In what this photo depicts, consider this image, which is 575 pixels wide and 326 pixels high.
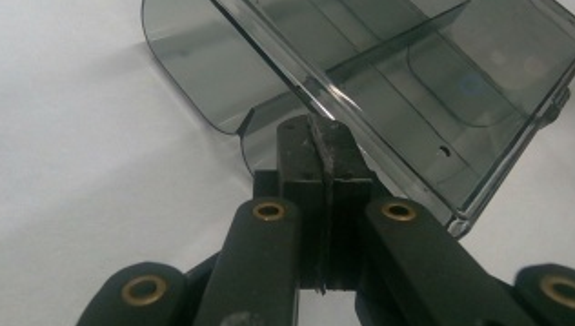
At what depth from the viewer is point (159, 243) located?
0.115 m

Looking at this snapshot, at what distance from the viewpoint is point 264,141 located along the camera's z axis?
0.411 feet

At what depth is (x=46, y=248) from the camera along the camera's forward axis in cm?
10.2

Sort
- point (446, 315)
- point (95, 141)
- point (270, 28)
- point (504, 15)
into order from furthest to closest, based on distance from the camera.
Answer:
point (504, 15)
point (95, 141)
point (270, 28)
point (446, 315)

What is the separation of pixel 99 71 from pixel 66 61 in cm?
1.1

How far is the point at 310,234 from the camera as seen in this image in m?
0.077

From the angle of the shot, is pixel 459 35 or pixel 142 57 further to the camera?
pixel 459 35

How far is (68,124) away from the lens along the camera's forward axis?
0.121 meters

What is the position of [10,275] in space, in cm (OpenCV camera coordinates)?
(-6.9, 2.8, 9.6)

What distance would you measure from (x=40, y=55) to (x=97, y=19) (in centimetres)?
2.8

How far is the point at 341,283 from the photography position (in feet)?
0.261

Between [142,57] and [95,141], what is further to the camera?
[142,57]

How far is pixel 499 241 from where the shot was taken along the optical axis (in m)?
0.176

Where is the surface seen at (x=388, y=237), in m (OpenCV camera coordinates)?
(0.016, 0.012, 0.065)

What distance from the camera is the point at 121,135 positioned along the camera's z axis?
127 mm

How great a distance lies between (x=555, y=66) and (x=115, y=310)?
23.2cm

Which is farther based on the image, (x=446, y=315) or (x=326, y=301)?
(x=326, y=301)

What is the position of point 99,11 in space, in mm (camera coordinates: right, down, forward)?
(-74, -59, 149)

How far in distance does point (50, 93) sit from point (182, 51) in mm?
45

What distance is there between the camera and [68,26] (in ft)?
0.457

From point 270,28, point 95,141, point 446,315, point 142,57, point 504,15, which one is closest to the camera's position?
point 446,315

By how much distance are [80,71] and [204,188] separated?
60mm

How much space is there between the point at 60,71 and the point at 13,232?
0.057 meters
